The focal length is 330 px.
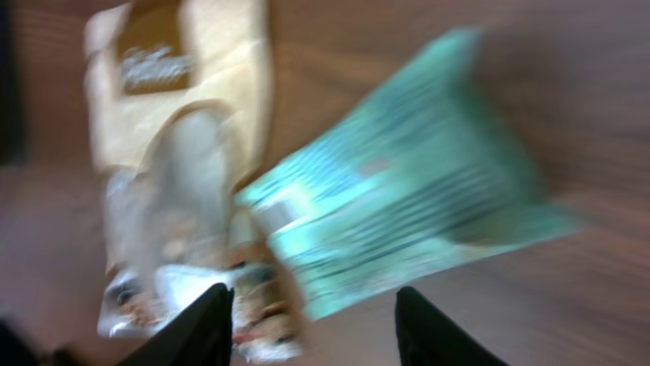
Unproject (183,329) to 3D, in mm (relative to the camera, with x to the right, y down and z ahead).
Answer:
(-28, 30, 67)

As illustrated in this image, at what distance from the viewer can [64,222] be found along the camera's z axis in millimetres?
331

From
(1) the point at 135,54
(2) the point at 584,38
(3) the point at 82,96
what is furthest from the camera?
(3) the point at 82,96

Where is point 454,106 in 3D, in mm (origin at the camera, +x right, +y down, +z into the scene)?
(53, -30, 131)

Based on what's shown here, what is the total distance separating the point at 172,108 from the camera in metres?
0.20

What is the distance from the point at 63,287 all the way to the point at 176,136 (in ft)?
0.99

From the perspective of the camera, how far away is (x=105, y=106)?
0.701 ft

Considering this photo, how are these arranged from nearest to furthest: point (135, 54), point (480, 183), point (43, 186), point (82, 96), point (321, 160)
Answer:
point (480, 183) < point (321, 160) < point (135, 54) < point (82, 96) < point (43, 186)

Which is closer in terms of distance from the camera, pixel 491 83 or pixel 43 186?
pixel 491 83

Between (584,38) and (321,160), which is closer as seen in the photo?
(584,38)

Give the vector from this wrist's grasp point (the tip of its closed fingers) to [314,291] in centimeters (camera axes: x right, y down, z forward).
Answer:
(-0.4, 2.7, 9.1)

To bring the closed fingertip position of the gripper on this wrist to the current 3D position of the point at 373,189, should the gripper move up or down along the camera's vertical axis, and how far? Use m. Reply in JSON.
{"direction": "up", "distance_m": 0.031}

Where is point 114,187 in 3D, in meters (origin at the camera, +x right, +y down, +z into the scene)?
(-0.137, 0.004, 0.215)

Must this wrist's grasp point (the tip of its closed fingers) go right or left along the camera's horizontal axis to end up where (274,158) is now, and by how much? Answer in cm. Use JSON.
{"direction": "left", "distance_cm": 2.6}

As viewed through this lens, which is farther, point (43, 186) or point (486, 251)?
point (43, 186)

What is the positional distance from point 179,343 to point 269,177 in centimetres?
12.5

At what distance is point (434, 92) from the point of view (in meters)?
0.13

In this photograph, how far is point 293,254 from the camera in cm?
18.5

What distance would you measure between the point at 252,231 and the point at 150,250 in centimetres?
7.4

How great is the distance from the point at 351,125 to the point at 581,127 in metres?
0.09

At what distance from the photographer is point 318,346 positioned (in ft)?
0.63

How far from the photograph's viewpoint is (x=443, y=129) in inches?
5.30

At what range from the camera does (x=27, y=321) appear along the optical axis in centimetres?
44.9

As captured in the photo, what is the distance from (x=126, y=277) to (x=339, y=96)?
19.8cm

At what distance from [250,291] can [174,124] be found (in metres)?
0.11

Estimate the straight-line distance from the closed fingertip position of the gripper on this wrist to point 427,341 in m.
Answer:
0.04

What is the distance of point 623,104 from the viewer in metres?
0.11
